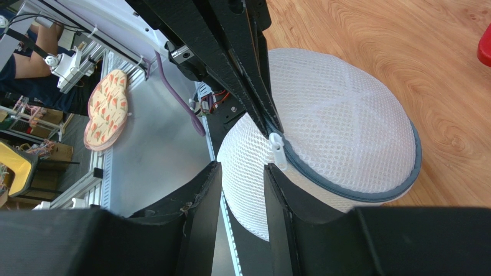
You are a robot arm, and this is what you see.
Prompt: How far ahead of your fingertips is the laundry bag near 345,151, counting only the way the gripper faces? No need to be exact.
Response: 2 cm

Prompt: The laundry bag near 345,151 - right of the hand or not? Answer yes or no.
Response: yes

